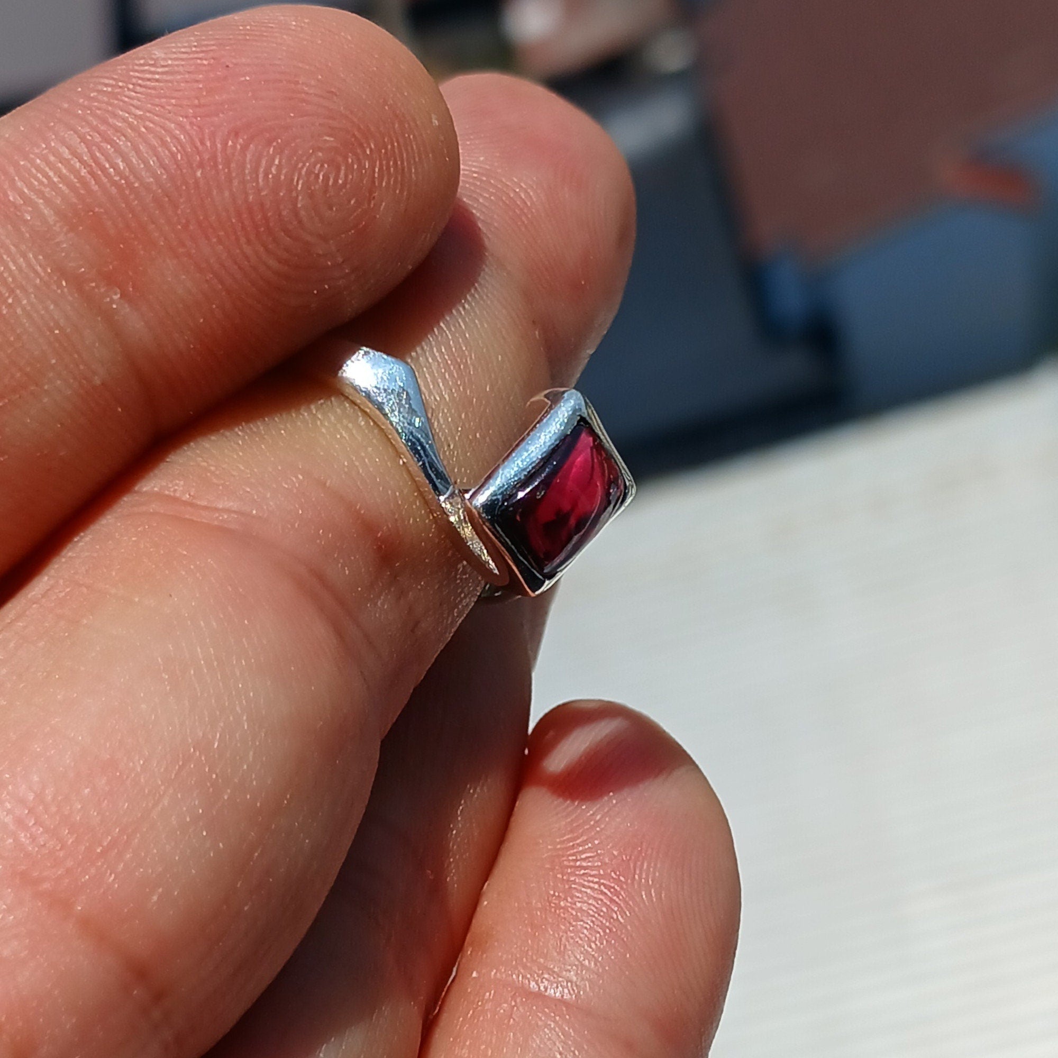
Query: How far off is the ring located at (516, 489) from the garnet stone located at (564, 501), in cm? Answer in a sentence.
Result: Taking depth into account, the garnet stone located at (564, 501) and the ring located at (516, 489) are 0.3 cm apart.
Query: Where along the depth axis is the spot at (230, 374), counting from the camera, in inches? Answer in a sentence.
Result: Along the camera's viewing axis, the spot at (230, 374) is 3.3 in out.
